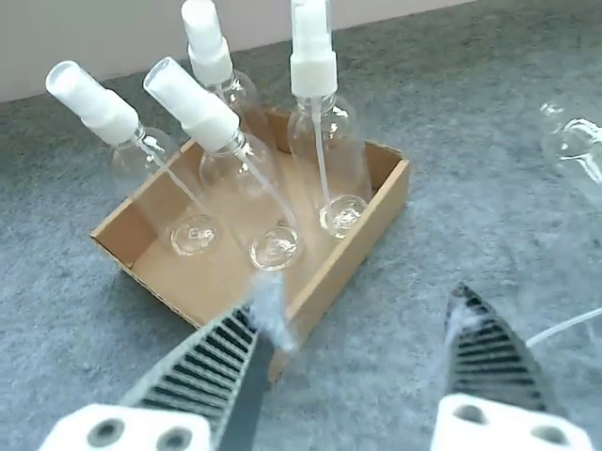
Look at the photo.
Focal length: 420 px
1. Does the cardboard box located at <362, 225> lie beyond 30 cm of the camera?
no
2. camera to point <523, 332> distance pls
22.9 cm
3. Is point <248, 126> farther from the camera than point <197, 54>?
yes
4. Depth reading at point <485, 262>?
25.6 cm
